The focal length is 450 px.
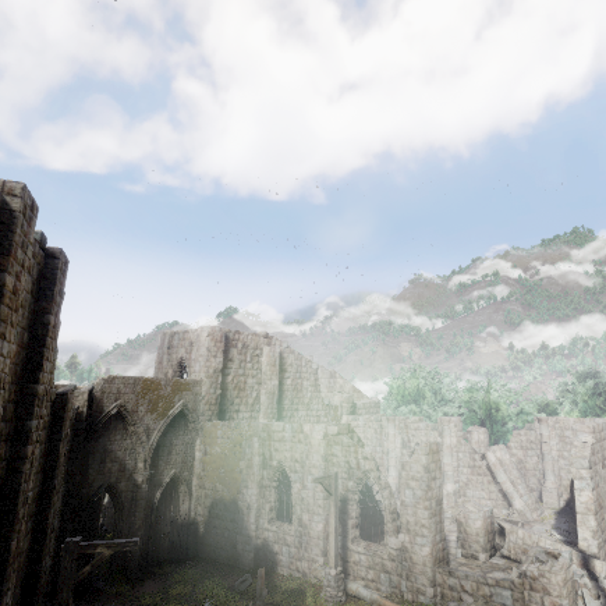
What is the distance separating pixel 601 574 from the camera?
17.1 meters

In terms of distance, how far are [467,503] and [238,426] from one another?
1505 cm

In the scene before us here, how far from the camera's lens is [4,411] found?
1209 centimetres

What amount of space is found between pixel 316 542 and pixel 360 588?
3360mm

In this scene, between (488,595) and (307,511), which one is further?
(307,511)

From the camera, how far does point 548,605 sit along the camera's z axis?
14.4 m

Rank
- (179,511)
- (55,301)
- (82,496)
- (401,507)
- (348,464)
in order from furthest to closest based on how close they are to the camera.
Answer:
(179,511) > (82,496) > (348,464) > (401,507) > (55,301)

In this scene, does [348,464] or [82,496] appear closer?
[348,464]

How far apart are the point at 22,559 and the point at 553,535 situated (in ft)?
80.7

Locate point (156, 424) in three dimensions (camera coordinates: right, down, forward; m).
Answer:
(-8.02, 6.74, 26.11)

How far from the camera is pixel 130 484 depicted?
2478 centimetres

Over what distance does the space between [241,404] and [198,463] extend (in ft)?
15.5

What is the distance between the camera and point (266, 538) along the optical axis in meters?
23.6

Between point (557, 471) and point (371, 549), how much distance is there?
19.3 metres

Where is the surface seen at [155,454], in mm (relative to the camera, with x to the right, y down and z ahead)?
(-8061, 8416, 26117)

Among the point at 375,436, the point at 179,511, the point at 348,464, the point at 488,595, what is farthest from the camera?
the point at 375,436

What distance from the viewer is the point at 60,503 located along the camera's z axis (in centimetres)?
2093

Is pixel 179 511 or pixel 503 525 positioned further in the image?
pixel 179 511

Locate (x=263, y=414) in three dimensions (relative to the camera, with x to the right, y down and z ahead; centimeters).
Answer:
(-255, 777, 3204)

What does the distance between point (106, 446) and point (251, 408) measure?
10.1m

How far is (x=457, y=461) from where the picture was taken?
1235 inches

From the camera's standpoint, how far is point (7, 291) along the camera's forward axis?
994cm

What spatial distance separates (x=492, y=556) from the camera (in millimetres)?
21035
